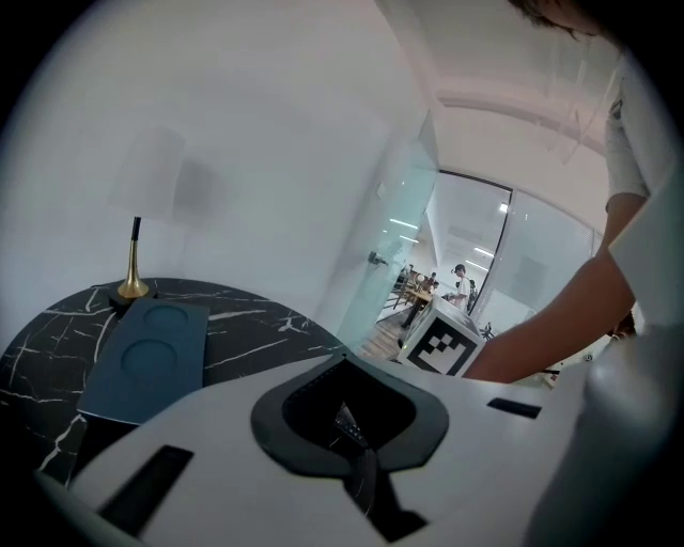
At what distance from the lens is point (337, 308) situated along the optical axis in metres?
1.096

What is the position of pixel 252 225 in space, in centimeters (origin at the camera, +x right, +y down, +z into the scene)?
(-32.1, -17.4, 52.4)

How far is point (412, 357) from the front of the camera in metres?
0.141

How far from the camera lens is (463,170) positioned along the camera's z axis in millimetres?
1359

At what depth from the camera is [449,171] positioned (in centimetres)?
146.6

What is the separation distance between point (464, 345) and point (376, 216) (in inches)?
40.88

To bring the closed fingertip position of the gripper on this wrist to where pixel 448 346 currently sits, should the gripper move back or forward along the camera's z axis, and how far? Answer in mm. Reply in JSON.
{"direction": "forward", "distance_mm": 20}

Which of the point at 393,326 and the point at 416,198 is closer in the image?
the point at 416,198

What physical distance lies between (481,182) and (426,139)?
2.694 ft

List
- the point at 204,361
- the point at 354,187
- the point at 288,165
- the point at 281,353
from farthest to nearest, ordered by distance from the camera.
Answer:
1. the point at 354,187
2. the point at 288,165
3. the point at 281,353
4. the point at 204,361

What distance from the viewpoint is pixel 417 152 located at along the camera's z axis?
1054mm

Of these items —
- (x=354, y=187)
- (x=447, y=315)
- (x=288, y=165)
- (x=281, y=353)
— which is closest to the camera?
(x=447, y=315)

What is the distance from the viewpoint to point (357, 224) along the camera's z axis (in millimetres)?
941

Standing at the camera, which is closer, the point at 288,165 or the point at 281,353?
the point at 281,353

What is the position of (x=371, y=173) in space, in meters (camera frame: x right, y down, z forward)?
(0.171, -0.591, 0.848)

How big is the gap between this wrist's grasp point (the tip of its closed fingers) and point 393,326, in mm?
3060

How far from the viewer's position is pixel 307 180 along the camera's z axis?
0.602 m

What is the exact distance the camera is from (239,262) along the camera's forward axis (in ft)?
1.754

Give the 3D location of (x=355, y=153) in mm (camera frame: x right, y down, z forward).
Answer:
(67, -616, 707)

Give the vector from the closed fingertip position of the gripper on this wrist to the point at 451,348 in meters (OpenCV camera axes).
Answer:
(0.096, 0.018, 0.018)

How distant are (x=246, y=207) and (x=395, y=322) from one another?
3.233 m

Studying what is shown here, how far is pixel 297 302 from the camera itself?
0.828 metres

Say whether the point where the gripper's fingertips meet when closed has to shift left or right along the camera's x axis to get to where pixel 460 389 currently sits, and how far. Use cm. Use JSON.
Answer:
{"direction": "right", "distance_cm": 4.2}

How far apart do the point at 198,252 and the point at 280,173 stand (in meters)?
0.395

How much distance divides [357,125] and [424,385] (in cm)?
97.4

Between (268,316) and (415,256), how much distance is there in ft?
10.155

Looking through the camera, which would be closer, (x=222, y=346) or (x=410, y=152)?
(x=222, y=346)
